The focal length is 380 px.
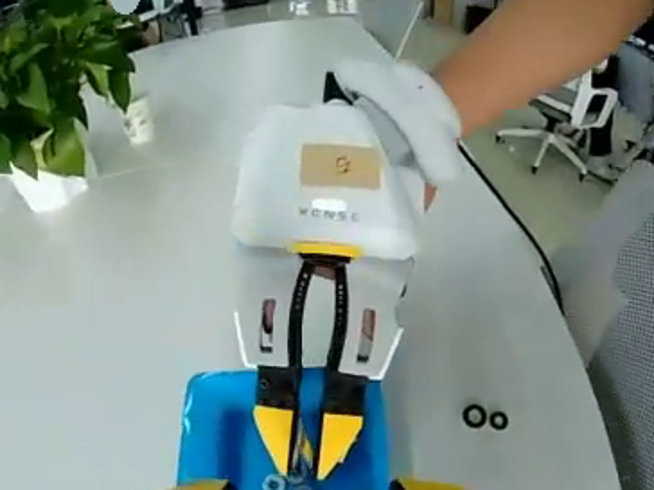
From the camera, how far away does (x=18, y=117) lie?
0.339 metres

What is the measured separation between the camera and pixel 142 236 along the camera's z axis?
0.409m

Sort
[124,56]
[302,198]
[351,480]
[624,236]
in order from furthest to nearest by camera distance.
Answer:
[124,56] → [624,236] → [351,480] → [302,198]

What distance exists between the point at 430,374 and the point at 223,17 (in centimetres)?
592.0

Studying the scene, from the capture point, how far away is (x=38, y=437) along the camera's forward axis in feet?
0.752

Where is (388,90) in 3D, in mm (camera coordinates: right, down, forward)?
(20, -51, 117)

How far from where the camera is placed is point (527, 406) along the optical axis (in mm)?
245

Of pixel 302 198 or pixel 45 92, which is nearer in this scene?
pixel 302 198

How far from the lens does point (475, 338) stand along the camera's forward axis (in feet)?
0.961

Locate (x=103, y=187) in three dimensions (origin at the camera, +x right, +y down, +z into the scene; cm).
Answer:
(-33.6, -10.1, 50.3)

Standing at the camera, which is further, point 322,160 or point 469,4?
point 469,4

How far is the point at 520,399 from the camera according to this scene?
9.83 inches

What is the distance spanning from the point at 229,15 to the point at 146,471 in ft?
19.842

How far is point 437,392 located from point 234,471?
160mm

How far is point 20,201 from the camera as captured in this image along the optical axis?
0.521 m

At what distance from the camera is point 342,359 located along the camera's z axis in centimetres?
18.0

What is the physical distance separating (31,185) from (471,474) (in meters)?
0.642

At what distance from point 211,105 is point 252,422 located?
2.042ft

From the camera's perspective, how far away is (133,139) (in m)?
0.591

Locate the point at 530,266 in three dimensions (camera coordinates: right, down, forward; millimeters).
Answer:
(209, 15, 350)

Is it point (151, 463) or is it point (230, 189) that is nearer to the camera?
point (151, 463)

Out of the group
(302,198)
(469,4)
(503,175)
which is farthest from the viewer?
(469,4)

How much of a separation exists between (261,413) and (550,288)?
0.311 m
